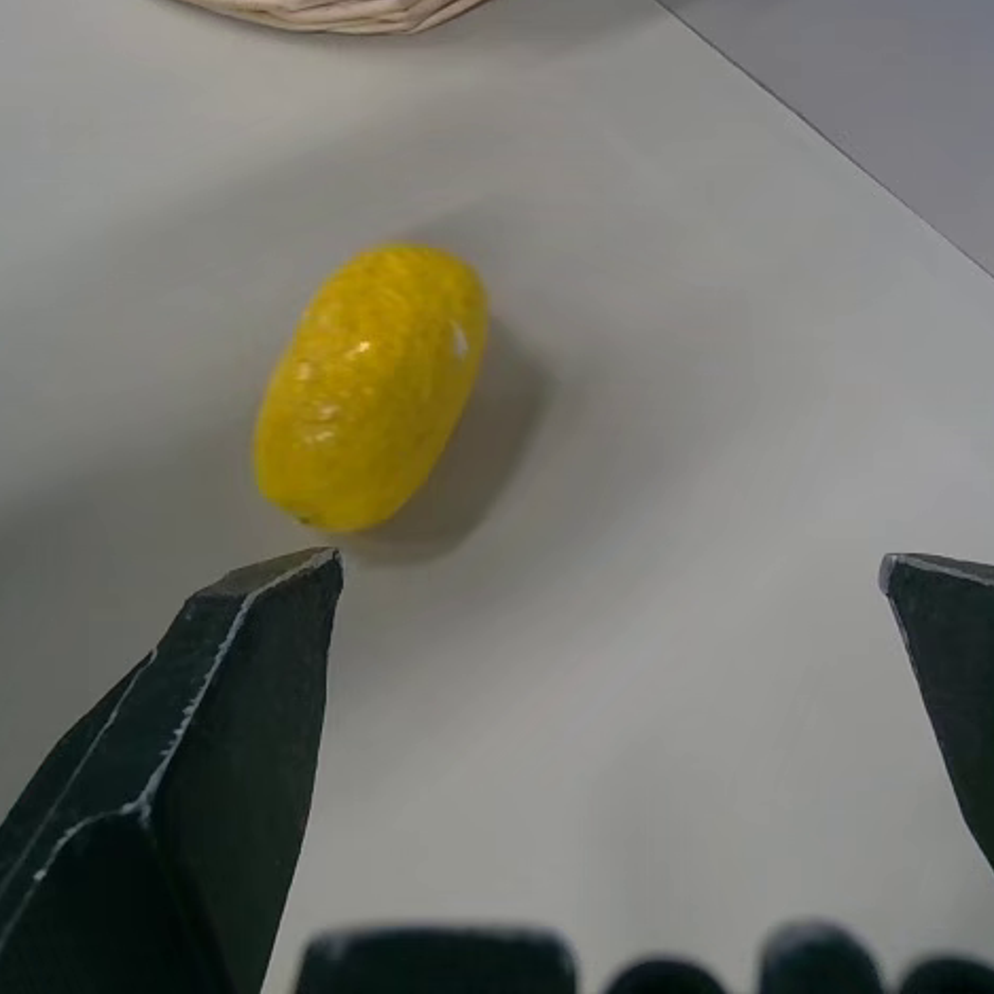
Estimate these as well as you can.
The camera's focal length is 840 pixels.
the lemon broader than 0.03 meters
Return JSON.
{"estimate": true}

